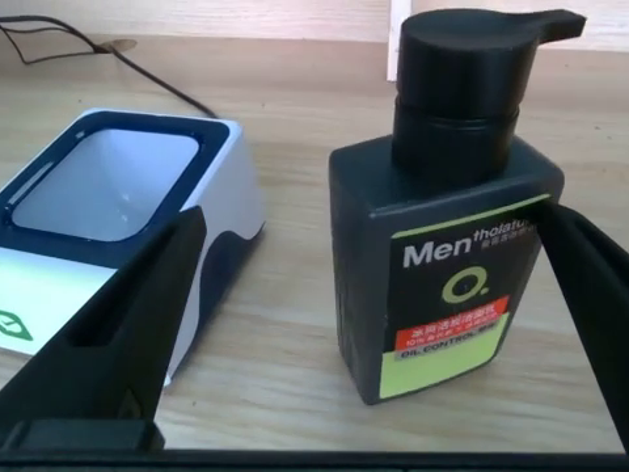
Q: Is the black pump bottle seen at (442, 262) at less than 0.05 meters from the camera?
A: Nope.
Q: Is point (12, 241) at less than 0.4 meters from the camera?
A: Yep.
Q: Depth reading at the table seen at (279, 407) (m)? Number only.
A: 0.17
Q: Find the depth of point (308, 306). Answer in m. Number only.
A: 0.21
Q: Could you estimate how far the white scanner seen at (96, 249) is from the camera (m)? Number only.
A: 0.16
